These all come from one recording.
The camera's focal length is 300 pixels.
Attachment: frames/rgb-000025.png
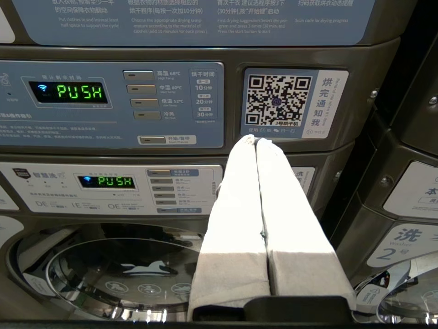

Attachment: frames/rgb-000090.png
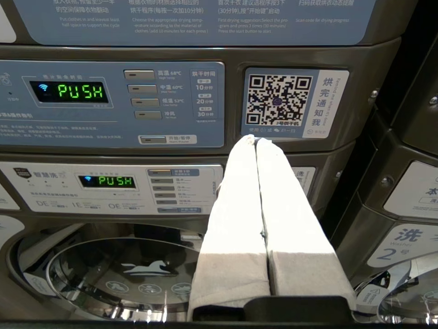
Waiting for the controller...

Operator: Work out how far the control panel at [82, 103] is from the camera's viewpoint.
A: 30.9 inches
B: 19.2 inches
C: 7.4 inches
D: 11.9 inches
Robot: D
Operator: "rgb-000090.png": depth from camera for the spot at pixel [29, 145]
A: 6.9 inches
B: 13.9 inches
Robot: B
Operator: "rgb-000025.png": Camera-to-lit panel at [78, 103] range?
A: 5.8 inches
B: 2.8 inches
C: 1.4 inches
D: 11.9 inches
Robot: D
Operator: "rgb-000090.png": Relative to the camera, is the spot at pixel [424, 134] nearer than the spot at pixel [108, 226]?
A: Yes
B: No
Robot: A
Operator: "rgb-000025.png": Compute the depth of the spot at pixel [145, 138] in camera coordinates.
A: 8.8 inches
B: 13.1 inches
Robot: B
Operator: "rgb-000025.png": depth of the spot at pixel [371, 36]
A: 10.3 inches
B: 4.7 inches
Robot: A
